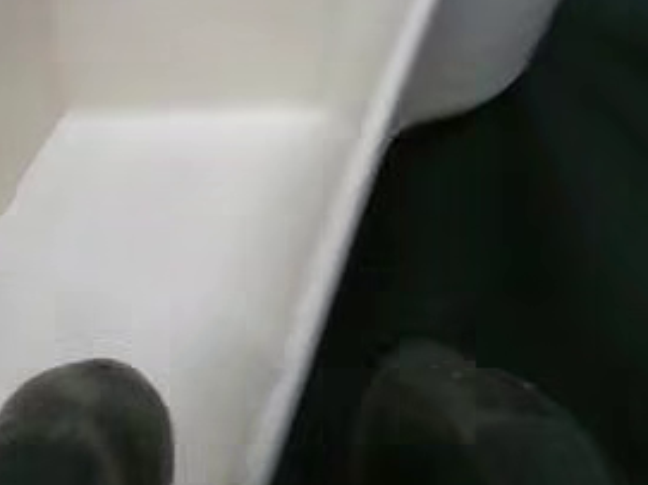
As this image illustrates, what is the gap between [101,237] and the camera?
168 mm

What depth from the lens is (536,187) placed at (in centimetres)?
18.7

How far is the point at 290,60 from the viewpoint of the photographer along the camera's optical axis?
18.1 cm

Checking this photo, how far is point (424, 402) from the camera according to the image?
0.084 m

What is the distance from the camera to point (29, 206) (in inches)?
6.72

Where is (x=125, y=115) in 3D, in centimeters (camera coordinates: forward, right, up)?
(18.6, -3.8, 2.4)

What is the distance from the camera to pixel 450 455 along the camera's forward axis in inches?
3.02

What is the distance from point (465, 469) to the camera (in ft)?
0.244

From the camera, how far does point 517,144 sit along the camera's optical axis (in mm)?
195

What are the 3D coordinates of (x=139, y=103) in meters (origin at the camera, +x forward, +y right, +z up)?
(0.185, -0.035, 0.026)

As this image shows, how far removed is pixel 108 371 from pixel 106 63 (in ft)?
0.334

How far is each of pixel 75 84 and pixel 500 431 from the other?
0.424ft

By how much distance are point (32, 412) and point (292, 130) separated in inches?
4.46

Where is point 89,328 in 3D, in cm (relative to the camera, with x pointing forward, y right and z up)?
(15.3, -3.8, -1.4)

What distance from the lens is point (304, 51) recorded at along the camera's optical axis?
7.06 inches
